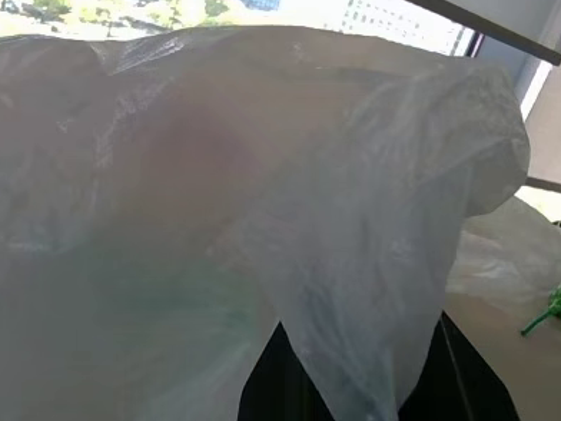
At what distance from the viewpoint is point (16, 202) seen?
0.461ft

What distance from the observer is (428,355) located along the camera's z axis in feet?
0.217

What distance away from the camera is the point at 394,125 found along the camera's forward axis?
0.256ft

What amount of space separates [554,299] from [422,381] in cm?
39.0

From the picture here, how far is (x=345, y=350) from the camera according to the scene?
61 millimetres

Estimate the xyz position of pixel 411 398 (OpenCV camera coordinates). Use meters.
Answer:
(0.015, 0.021, 0.063)

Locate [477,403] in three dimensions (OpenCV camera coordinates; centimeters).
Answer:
(2.2, 2.1, 6.0)

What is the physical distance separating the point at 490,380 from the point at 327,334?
20mm

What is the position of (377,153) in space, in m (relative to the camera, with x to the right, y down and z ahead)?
(0.013, -0.007, 0.074)

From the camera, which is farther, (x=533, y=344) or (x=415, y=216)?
(x=533, y=344)

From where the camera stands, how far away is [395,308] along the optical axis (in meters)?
0.064

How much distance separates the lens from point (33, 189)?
0.141m

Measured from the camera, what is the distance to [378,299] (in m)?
0.064

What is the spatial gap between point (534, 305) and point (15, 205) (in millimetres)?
368

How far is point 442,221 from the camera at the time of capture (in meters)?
0.070

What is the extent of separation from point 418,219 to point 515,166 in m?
0.033

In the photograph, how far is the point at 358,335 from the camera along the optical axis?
62 mm
